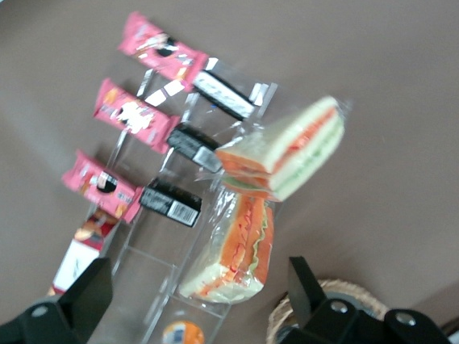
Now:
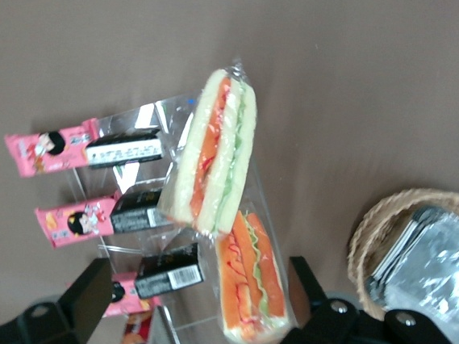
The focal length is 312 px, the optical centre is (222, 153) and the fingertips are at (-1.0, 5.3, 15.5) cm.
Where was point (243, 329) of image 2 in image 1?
[228, 271]
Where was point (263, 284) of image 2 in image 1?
[257, 256]
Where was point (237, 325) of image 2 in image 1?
[226, 266]
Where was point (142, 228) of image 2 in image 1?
[186, 155]
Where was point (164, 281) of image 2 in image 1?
[166, 204]
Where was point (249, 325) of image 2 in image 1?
[233, 272]
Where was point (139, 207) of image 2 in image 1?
[197, 140]
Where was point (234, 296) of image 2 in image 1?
[233, 248]
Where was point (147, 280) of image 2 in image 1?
[155, 193]
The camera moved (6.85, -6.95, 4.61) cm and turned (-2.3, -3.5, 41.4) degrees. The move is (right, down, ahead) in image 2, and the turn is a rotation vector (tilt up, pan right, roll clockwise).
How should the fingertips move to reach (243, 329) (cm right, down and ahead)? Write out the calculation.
Match in image 1: (228, 271)
Lens distortion: small
Corrected for the turn = (228, 271) rotated by (2.3, 3.5, -41.4) degrees = (317, 219)
Disparity in y = 219 − 329 = -110 px
Pixels from centre = 219 − 153 = 66 px
Depth = (focal length × move down − pixels from centre × move ahead) ÷ disparity = (312 × (-6.95) − 66 × 4.61) ÷ (-110) = (-2168.4 − 304.26) ÷ (-110) = -2472.66 ÷ (-110) = 22.5 cm
Right of the camera = (x − centre x) × depth ÷ focal length = (243 − 222) × 22.5 ÷ 312 = 1.5 cm
Down from the camera = (y − centre y) × depth ÷ focal length = (329 − 153) × 22.5 ÷ 312 = 12.7 cm
From the fingertips = (right, down, depth) − fingertips = (1.5, 12.7, 22.5) − (-1.0, 5.3, 15.5) = (2.5, 7.4, 7.0) cm
Would closing now pinch that exact spot? no
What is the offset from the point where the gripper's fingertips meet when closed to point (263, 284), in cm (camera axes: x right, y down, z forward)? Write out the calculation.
Match in image 1: (257, 256)
Lens distortion: small
Corrected for the turn = (257, 256) rotated by (2.3, 3.5, -41.4) degrees = (330, 189)
Disparity in y = 189 − 284 = -95 px
Pixels from centre = 189 − 153 = 36 px
Depth = (focal length × move down − pixels from centre × move ahead) ÷ disparity = (312 × (-6.95) − 36 × 4.61) ÷ (-95) = (-2168.4 − 165.96) ÷ (-95) = -2334.36 ÷ (-95) = 24.6 cm
Right of the camera = (x − centre x) × depth ÷ focal length = (263 − 222) × 24.6 ÷ 312 = 3.2 cm
Down from the camera = (y − centre y) × depth ÷ focal length = (284 − 153) × 24.6 ÷ 312 = 10.3 cm
From the fingertips = (right, down, depth) − fingertips = (3.2, 10.3, 24.6) − (-1.0, 5.3, 15.5) = (4.2, 5.0, 9.1) cm
Would closing now pinch that exact spot? no
